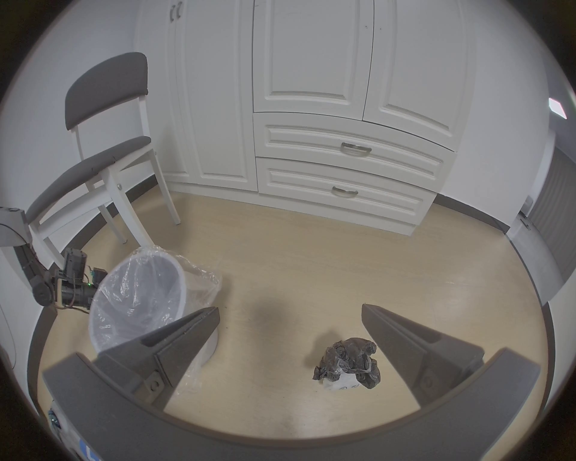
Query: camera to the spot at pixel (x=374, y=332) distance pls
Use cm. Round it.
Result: About 8 centimetres from the camera.
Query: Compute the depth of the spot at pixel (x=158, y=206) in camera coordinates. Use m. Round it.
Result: It's roughly 0.81 metres from the lens.
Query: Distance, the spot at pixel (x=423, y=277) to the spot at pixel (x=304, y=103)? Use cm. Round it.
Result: Somewhere around 80 centimetres.
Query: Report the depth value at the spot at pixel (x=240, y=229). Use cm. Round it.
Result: It's 68 centimetres away.
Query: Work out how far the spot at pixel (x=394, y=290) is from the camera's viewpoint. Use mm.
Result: I'd say 460 millimetres.
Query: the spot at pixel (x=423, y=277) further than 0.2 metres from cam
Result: Yes
